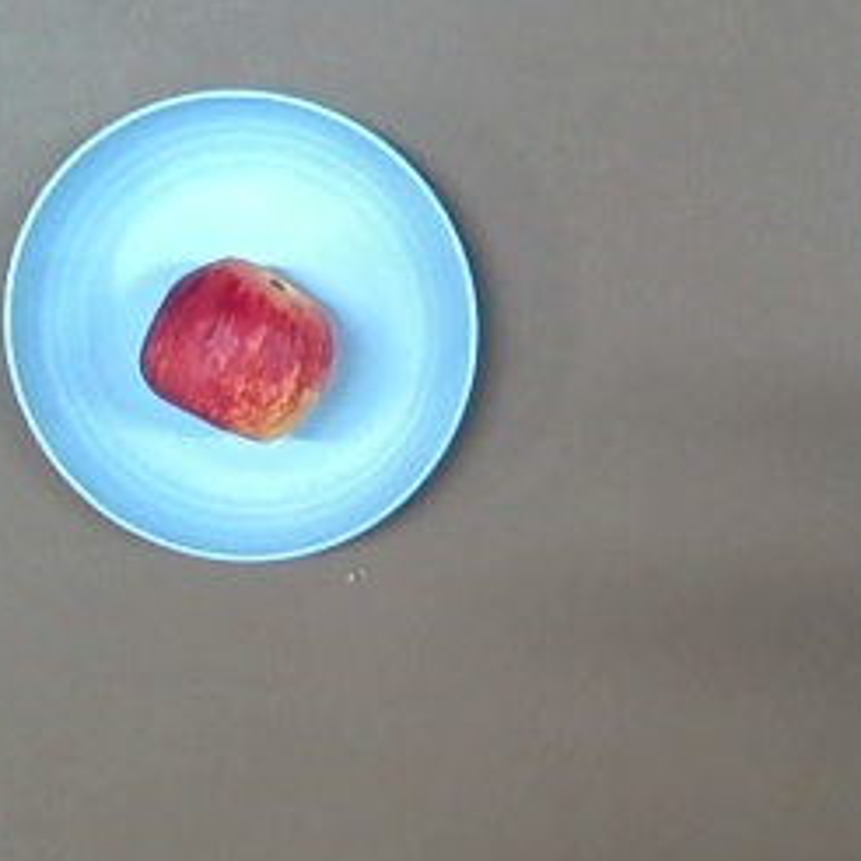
Which would leave more of the scene visible when the robot holds it up to its camera, the apple or the blue plate located at (264,176)?
The apple.
If I pad the canvas so the blue plate located at (264,176) ends up centred, which side needs the extra padding, right or left?
Left.
